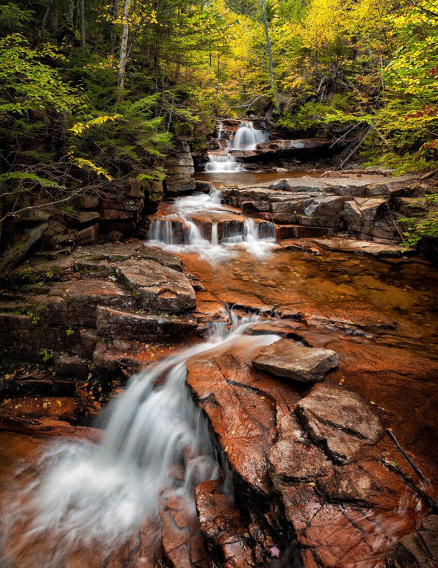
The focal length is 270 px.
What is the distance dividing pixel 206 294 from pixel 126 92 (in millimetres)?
5787

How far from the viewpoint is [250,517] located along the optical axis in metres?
2.49

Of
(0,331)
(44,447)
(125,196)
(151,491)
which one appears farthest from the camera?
(125,196)

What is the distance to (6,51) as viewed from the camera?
4.21 meters

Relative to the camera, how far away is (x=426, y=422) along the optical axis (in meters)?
2.97

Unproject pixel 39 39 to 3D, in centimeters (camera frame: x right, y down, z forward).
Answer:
(-512, -698, 784)

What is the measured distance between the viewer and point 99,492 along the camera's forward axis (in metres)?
3.81

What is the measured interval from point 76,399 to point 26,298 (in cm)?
213

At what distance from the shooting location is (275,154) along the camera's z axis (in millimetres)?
18875

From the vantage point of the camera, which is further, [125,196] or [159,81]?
[159,81]

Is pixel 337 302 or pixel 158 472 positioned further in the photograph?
pixel 337 302

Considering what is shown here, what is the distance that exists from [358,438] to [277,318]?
2965 millimetres

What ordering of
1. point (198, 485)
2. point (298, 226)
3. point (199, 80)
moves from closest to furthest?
1. point (198, 485)
2. point (298, 226)
3. point (199, 80)

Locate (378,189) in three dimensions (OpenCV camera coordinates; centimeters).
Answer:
(555, -329, 955)

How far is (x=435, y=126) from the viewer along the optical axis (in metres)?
8.84

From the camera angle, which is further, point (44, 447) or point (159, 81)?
point (159, 81)

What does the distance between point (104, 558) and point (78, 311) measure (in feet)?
11.6

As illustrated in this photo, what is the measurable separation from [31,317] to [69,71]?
647 centimetres

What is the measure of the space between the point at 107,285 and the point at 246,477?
424cm

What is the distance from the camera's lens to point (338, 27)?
54.5 feet

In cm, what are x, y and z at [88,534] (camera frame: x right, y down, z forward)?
(-156, 301, 330)

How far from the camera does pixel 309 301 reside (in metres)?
6.13

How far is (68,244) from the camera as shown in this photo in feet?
21.6
